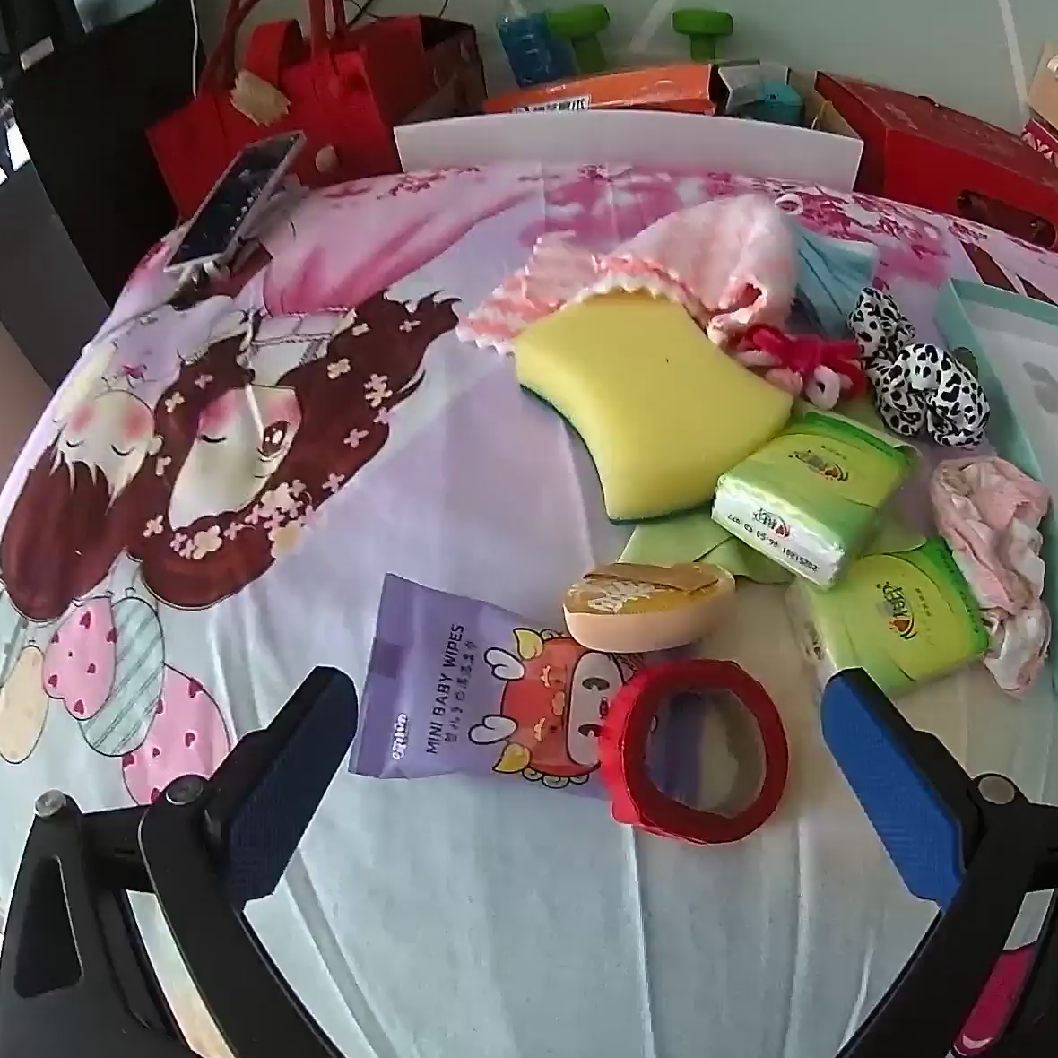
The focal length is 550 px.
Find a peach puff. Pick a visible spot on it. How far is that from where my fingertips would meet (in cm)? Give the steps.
Where the fingertips would meet: pixel (584, 659), depth ≈ 13.1 cm
Peach puff: pixel (647, 605), depth ≈ 14.0 cm
Forward = object depth − fingertip depth = 14.0 − 13.1 = 0.9 cm
Right of the fingertips ≈ 1.6 cm
Down from the fingertips ≈ -1.2 cm
Distance = √(forward² + right² + down²) = √(0.9² + 1.6² + (-1.2)²) = 2.2 cm
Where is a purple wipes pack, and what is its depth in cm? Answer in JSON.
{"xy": [463, 689], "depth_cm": 14.9}
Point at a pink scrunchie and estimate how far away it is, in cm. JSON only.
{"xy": [997, 559], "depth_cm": 15.0}
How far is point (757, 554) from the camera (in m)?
0.186
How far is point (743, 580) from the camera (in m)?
0.185
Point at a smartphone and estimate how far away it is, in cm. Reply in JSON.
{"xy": [239, 204], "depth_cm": 32.0}
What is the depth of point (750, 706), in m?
0.147
